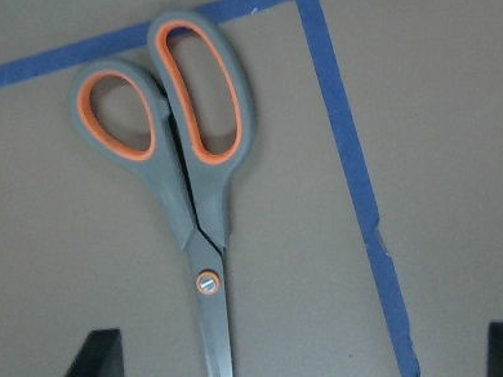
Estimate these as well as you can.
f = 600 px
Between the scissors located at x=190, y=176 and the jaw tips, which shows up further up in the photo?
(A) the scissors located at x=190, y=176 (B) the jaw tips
(A) the scissors located at x=190, y=176
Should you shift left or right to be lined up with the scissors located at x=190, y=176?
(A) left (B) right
(A) left
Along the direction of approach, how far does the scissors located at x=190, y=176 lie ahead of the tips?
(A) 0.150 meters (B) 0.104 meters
(B) 0.104 meters
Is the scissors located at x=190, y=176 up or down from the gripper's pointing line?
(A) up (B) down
(A) up
